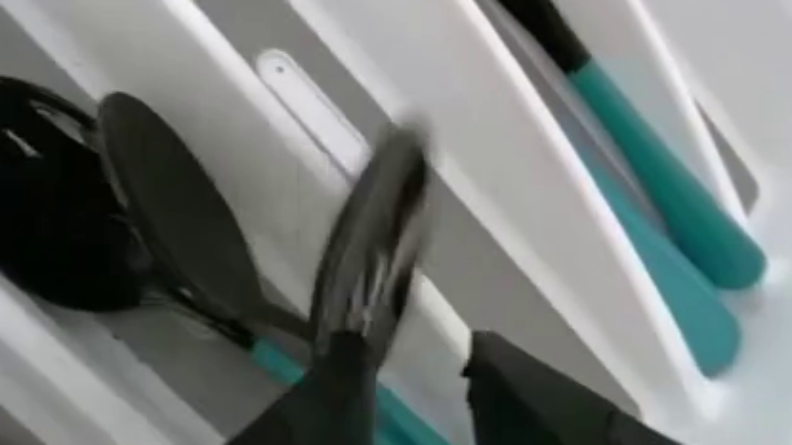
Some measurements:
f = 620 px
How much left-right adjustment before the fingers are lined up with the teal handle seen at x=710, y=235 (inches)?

4.3 right

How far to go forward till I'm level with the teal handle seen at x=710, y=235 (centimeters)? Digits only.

10.8

